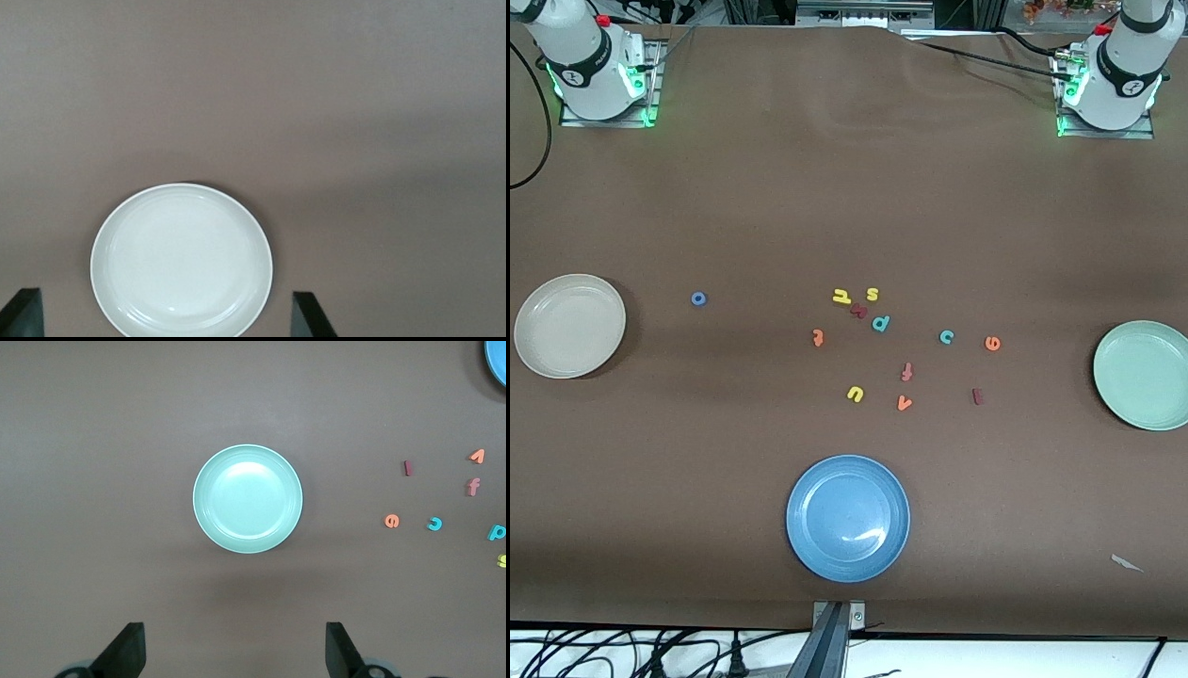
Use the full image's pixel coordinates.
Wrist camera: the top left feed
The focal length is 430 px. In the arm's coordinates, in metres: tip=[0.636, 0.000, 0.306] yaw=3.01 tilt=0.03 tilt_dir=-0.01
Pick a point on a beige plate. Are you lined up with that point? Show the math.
Beige plate: at (182, 269)
Spot straight below the gripper: (195, 167)
Gap right in the picture ≈ -0.017 m
Gap up in the picture ≈ -0.116 m
Picture right, in the arm's axes = (cos(yaw), sin(yaw)) = (cos(3.01), sin(3.01)) = (-0.991, 0.131)
Picture up, in the arm's axes = (-sin(yaw), cos(yaw)) = (-0.131, -0.991)
Move = gap right × picture right + gap up × picture up = -0.017 × (-0.991, 0.131) + (-0.116) × (-0.131, -0.991) = (0.032, 0.113) m
Target = tip + move = (0.636, 0.000) + (0.032, 0.113) = (0.668, 0.113) m
Distance to move = √(0.032² + 0.113²) = 0.117 m
Lined up (within 0.02 m)? 0.117 ≥ 0.02, so no
